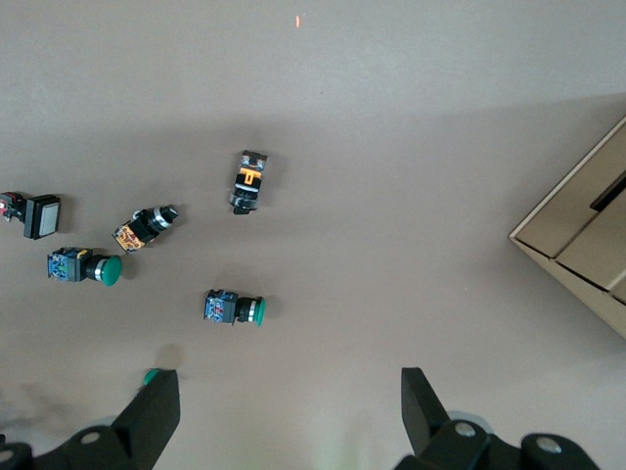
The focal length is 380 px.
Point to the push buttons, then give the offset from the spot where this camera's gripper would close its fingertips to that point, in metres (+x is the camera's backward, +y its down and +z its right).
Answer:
(232,307), offset (-0.338, 0.035, -0.099)

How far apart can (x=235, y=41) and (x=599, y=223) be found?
0.450 m

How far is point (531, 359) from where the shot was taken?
594mm

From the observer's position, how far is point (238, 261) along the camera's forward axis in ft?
1.675

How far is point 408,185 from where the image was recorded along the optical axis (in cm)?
48.9

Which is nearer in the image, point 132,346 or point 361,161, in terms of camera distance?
point 361,161

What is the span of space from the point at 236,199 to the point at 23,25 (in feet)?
0.948

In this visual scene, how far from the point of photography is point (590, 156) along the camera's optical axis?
18.99 inches

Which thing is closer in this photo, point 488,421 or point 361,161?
point 361,161

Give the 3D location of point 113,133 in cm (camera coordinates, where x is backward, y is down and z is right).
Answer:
(-44.7, -12.2, -23.9)

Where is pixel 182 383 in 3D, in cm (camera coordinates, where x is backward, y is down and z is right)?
(-57.1, 22.2, -20.2)

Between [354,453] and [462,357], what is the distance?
0.814 ft

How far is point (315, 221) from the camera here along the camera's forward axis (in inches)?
19.61

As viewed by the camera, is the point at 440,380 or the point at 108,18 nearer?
the point at 108,18

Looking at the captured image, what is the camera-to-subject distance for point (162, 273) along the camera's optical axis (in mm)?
510

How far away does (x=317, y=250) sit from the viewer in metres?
0.511

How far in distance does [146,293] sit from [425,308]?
1.299 feet

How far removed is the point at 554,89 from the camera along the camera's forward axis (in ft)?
1.506
